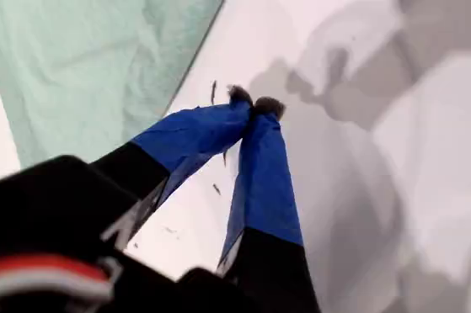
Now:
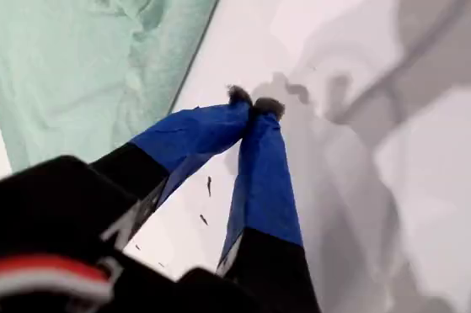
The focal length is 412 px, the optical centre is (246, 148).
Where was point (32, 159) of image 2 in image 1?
[32, 115]
